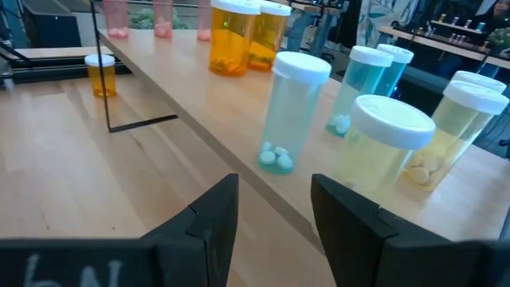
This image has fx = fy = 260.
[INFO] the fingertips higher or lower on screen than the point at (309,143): Lower.
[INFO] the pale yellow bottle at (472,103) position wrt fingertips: 101 mm right; 28 mm up; 34 mm forward.
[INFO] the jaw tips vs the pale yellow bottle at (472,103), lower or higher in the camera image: Lower.
